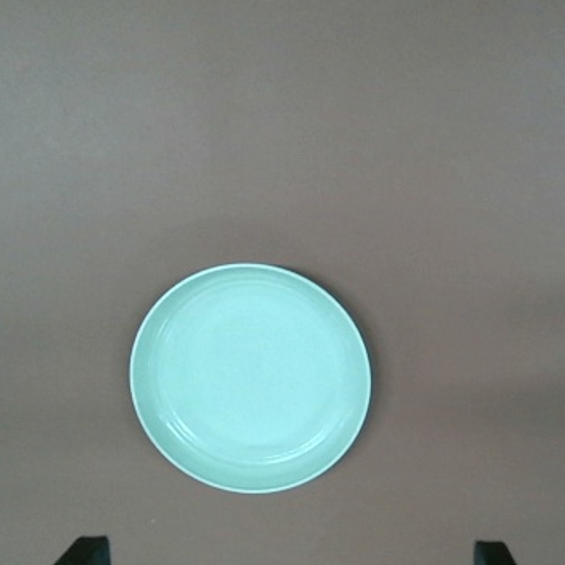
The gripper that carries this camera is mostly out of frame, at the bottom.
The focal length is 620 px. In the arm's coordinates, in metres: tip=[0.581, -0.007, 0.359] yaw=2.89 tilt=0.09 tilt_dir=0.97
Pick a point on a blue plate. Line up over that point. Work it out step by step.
Blue plate: pixel (247, 366)
Spot straight below the gripper: (334, 317)
Gap right in the picture ≈ -0.075 m
Gap up in the picture ≈ -0.045 m
Picture right, in the arm's axes = (cos(yaw), sin(yaw)) = (cos(2.89), sin(2.89)) = (-0.969, 0.249)
Picture up, in the arm's axes = (-sin(yaw), cos(yaw)) = (-0.249, -0.969)
Move = gap right × picture right + gap up × picture up = -0.075 × (-0.969, 0.249) + (-0.045) × (-0.249, -0.969) = (0.084, 0.025) m
Goal = tip + move = (0.581, -0.007) + (0.084, 0.025) = (0.665, 0.018) m
Length of the move = √(0.084² + 0.025²) = 0.088 m
Lined up before the move (within 0.02 m)? 0.088 ≥ 0.02, so no
